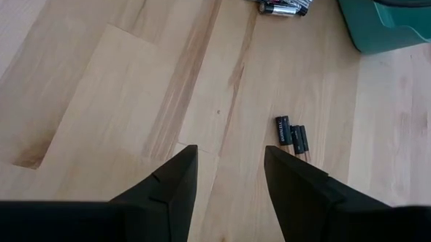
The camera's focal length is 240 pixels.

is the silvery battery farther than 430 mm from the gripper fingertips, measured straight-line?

Nope.

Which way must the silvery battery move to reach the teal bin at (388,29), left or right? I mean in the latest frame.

Right.

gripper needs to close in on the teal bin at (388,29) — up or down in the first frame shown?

Up.

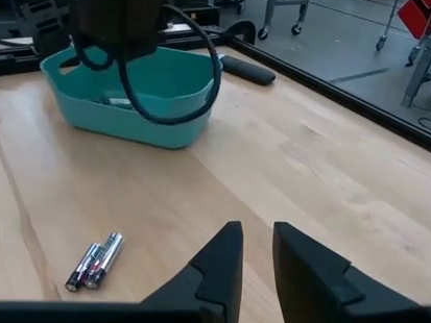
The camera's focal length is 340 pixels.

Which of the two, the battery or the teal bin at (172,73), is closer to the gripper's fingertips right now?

The battery.

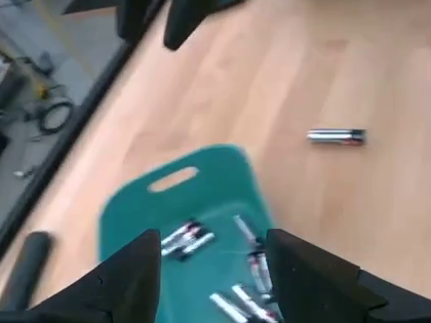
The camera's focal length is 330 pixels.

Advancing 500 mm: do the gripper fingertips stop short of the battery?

Nope.

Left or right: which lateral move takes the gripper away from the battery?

Left.

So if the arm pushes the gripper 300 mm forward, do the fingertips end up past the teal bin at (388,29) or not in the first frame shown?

Yep.

